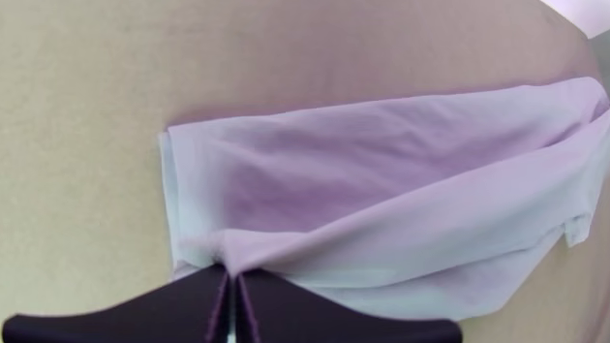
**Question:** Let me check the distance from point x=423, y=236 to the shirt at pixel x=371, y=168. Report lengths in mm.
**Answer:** Roughly 59 mm.

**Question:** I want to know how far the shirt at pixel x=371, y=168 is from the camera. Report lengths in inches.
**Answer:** Around 8.8 in.

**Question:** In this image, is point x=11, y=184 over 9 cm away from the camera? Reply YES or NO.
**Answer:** YES

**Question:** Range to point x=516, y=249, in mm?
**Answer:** About 245 mm.

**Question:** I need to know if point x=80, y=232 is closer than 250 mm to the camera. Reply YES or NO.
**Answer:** YES

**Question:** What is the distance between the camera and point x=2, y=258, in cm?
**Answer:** Looks like 13.6 cm.

